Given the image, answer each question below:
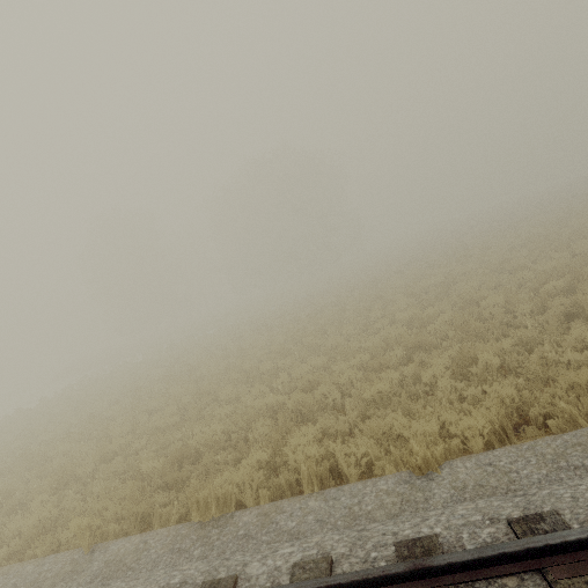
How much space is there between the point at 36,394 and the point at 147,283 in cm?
2059

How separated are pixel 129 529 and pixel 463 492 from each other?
18.4ft

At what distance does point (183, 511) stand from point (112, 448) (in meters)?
5.29

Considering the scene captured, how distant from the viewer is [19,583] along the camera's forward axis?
532cm

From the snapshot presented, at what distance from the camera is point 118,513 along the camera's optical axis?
6845 mm

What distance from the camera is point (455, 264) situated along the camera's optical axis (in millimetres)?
20066

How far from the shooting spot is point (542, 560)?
301 centimetres

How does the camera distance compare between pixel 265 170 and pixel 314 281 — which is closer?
pixel 314 281

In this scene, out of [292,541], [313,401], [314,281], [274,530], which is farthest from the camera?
[314,281]

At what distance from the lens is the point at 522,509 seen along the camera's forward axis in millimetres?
3637

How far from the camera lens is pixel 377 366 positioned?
9.36 m

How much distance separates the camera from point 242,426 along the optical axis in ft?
28.5

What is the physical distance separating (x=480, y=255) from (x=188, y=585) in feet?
63.1

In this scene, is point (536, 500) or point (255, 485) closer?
point (536, 500)

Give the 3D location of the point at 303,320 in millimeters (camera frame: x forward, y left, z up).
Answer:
(19295, -461, -1389)

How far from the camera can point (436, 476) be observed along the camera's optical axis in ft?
15.4

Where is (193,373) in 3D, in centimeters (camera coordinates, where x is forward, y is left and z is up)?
(1761, 490, -388)

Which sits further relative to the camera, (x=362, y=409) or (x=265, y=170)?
(x=265, y=170)

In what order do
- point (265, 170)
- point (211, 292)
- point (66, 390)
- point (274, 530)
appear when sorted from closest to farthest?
point (274, 530) → point (66, 390) → point (265, 170) → point (211, 292)

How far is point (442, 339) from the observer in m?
10.6

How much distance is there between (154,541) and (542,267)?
14.2 meters

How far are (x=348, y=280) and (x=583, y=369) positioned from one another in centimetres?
2497
